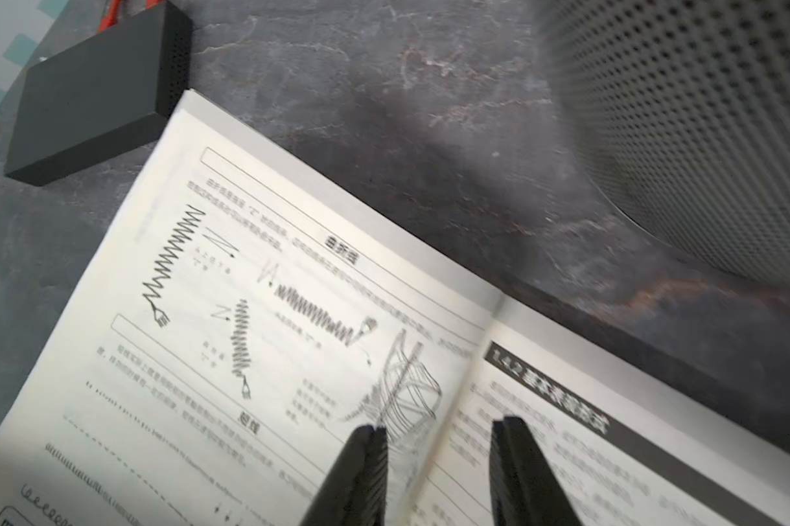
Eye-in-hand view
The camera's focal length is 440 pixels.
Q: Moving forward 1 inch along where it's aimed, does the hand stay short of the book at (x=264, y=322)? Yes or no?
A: yes
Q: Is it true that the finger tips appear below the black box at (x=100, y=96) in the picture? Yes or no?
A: yes
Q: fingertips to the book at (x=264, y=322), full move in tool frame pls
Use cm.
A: 7.4 centimeters left, 3.3 centimeters down, 8.0 centimeters forward
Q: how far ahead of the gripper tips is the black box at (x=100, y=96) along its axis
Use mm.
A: approximately 270 millimeters
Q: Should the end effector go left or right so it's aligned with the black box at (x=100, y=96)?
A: left
